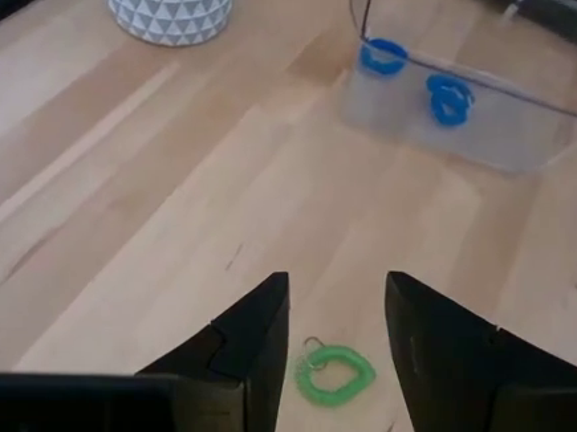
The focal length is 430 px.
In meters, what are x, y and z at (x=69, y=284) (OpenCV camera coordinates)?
(-0.157, 0.049, 0.306)

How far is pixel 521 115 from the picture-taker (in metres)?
0.488

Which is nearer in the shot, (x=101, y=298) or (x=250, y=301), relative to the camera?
(x=250, y=301)

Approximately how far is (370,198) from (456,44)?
270 mm

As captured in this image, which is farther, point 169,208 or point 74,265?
point 169,208

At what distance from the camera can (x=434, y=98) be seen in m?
0.450

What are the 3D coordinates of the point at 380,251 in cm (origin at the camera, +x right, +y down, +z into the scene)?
(7.9, 3.0, 37.1)

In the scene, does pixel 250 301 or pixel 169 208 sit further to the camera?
pixel 169 208

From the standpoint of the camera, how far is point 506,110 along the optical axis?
0.486 m

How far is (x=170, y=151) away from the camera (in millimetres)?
374

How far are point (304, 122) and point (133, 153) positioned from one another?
16.2 cm

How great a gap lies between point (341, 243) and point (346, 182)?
63 mm

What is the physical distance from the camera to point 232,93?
0.420 metres

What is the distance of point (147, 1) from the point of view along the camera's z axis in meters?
0.386

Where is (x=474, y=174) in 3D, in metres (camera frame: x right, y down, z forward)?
(0.187, -0.042, 0.434)

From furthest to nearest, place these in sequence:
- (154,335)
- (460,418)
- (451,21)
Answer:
1. (451,21)
2. (154,335)
3. (460,418)

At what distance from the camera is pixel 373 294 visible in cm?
35.0

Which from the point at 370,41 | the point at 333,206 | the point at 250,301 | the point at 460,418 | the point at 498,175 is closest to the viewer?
the point at 460,418

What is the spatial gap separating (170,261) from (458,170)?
29.1 cm

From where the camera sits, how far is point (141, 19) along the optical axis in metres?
0.403

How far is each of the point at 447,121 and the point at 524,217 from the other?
0.407ft

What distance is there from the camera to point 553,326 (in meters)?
0.371

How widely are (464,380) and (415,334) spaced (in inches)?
0.71
